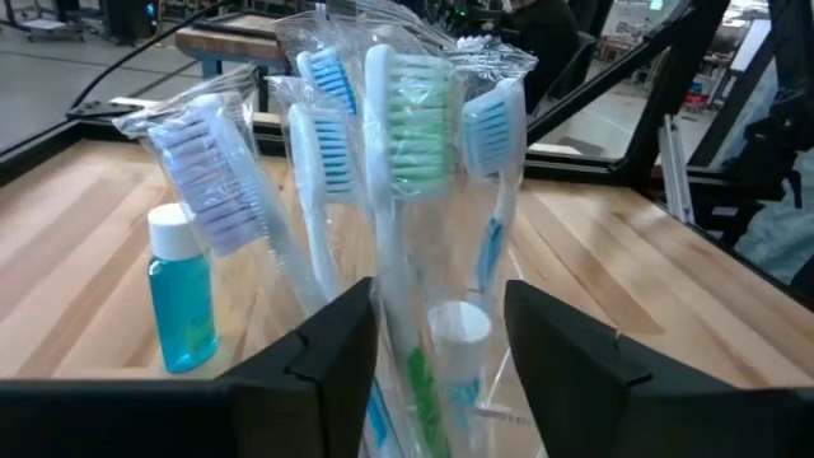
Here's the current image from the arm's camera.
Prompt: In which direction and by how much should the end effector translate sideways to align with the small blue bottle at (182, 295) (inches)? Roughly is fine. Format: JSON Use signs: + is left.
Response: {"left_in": 5}

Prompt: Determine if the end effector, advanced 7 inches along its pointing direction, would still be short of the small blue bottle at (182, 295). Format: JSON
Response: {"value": false}

